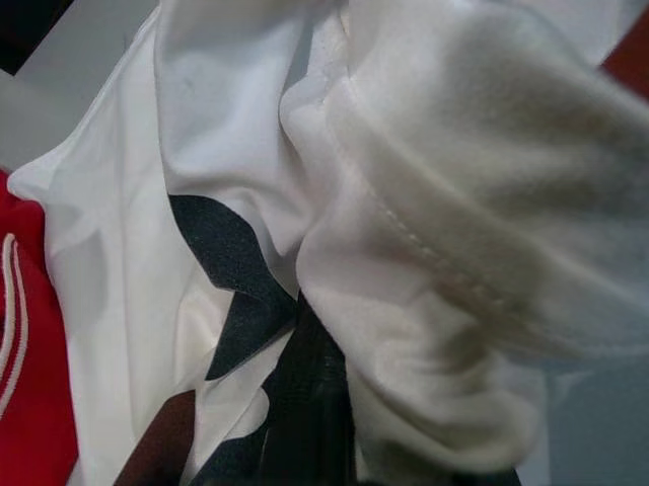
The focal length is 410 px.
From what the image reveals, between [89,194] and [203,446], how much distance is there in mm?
235

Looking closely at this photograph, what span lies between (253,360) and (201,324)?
0.148 feet

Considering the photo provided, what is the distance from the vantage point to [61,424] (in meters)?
0.179

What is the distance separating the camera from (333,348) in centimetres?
6.4

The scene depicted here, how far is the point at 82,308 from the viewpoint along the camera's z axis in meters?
0.209

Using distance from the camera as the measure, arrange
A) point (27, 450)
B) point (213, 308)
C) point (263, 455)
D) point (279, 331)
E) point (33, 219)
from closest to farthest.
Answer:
point (263, 455), point (279, 331), point (213, 308), point (27, 450), point (33, 219)

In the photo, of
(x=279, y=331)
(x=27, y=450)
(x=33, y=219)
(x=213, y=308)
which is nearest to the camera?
(x=279, y=331)

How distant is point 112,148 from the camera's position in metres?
0.265

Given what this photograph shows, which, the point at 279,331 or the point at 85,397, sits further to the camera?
the point at 85,397

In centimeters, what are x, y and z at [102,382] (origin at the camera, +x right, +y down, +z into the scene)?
(-9.6, 6.0, 17.7)

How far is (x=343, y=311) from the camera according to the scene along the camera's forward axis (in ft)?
0.209

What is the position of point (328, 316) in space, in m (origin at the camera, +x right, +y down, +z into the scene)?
(0.000, 0.011, 0.065)

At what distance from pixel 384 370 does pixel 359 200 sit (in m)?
0.025

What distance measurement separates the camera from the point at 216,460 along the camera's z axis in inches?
2.49

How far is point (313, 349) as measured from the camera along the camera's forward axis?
6.4 centimetres

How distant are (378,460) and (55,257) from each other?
0.855 feet

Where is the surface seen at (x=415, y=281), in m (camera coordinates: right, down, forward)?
(0.014, 0.006, 0.063)

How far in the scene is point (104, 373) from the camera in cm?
17.9

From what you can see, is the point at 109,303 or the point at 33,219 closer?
the point at 109,303

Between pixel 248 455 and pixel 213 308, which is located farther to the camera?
pixel 213 308

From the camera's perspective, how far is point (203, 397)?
76mm

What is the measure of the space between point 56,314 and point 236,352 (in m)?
0.174
